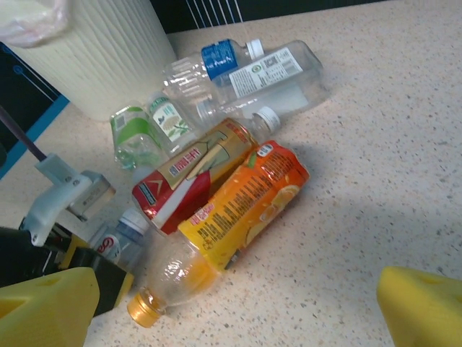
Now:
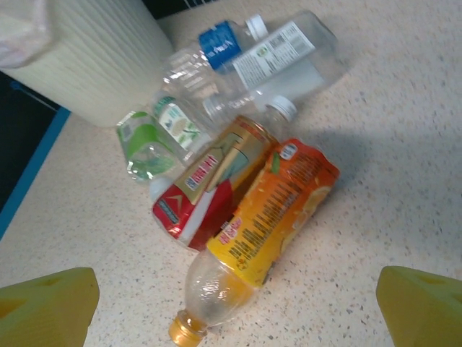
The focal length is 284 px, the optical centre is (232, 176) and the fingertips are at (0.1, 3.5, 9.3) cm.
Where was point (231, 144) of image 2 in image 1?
[216, 141]
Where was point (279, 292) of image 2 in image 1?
[240, 284]
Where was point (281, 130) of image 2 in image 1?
[263, 138]
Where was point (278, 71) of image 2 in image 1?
[268, 86]
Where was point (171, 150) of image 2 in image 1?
[159, 145]
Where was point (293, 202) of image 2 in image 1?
[263, 194]
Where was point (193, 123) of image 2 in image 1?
[184, 121]
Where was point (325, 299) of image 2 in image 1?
[283, 293]
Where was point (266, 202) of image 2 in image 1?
[239, 191]
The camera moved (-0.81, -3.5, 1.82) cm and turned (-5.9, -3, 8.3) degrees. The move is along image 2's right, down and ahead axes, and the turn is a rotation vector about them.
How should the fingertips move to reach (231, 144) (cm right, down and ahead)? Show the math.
Same point in image 1: (216, 141)
Lens distortion: small
Without the rotation = (216, 141) rotated by (5.9, 3, -8.3) degrees = (224, 113)
Shift in y = 113 - 144 = -31 px
Pixels from centre = 113 - 176 = -63 px
Depth = (focal length * move down - pixels from centre * move ahead) / shift = (284 * (-3.5) - (-63) * 1.82) / (-31) = (-994 - (-114.66)) / (-31) = -879.34 / (-31) = 28.4 cm
Right of the camera = (x - centre x) * depth / focal length = (231 - 232) * 28.4 / 284 = -0.1 cm
Down from the camera = (y - centre y) * depth / focal length = (144 - 176) * 28.4 / 284 = -3.2 cm
Offset = (right, down, depth) - fingertips = (-0.1, -3.2, 28.4) - (0.1, 3.5, 9.3) = (-0.2, -6.7, 19.1) cm
Between the fingers? no
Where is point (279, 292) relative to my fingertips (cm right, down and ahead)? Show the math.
Same point in image 1: (240, 284)
Lens distortion: small
Without the rotation = (240, 284) rotated by (5.9, 3, -8.3) degrees = (267, 249)
Shift in y = 249 - 292 = -43 px
Pixels from centre = 249 - 176 = 73 px
Depth = (focal length * move down - pixels from centre * move ahead) / shift = (284 * (-3.5) - 73 * 1.82) / (-43) = (-994 - 132.86) / (-43) = -1126.86 / (-43) = 26.2 cm
Right of the camera ≈ 4.4 cm
Down from the camera ≈ 10.9 cm
Offset = (right, down, depth) - fingertips = (4.4, 10.9, 26.2) - (0.1, 3.5, 9.3) = (4.3, 7.4, 16.9) cm
Between the fingers? no
